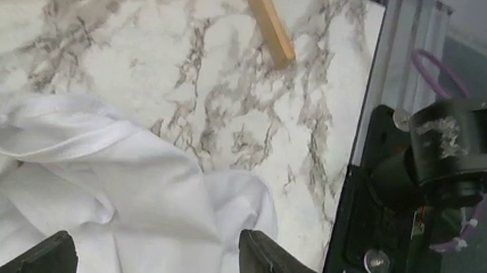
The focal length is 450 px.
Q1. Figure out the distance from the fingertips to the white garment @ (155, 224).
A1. ~21.1 centimetres

